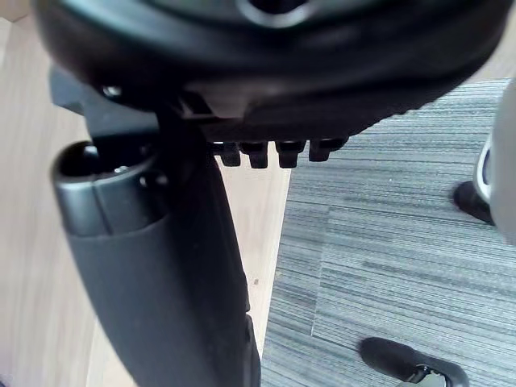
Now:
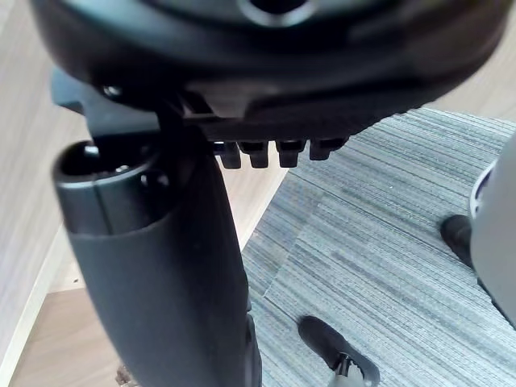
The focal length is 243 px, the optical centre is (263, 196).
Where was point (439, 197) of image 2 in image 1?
[439, 173]
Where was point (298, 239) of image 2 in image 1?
[323, 261]
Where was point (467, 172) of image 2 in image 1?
[453, 141]
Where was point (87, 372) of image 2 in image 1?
out of view
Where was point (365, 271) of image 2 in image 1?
[403, 269]
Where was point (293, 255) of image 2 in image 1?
[324, 280]
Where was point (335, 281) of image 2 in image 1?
[378, 291]
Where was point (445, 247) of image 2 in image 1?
[467, 216]
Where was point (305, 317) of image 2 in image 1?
[362, 341]
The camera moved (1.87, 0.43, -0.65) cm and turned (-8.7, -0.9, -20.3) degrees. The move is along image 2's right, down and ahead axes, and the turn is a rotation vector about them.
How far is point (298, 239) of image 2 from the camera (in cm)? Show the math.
In image 1: (323, 261)
Lens distortion: small
Corrected for the turn = (323, 261) rotated by (8.7, 0.9, 20.3) degrees = (306, 240)
Shift in x = 306 - 298 = 8 px, too small to triangulate
Estimated depth ≈ 62.8 cm
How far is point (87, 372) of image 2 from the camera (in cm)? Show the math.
In image 1: out of view, so can't triangulate
Estimated depth ≈ 53.5 cm
